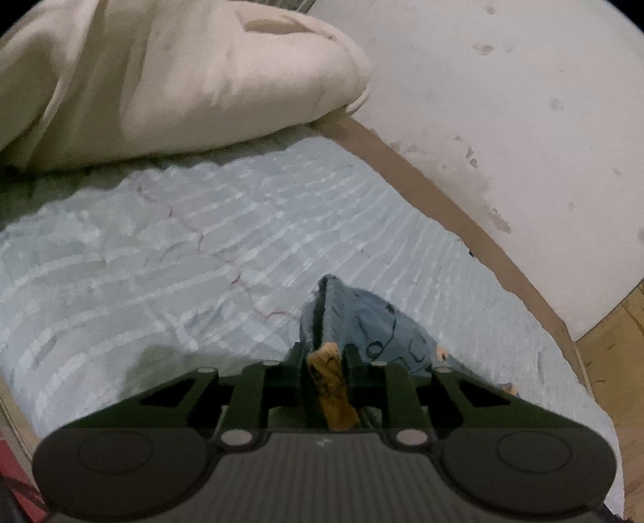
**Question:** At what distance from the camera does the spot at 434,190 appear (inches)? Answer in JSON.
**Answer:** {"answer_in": 43.2}

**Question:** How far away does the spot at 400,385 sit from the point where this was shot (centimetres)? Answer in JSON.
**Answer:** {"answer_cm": 8.6}

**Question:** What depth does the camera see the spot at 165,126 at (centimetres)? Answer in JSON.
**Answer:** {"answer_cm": 19.6}

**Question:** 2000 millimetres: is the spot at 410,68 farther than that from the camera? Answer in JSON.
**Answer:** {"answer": false}

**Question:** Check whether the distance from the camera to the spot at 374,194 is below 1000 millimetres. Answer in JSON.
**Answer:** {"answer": true}

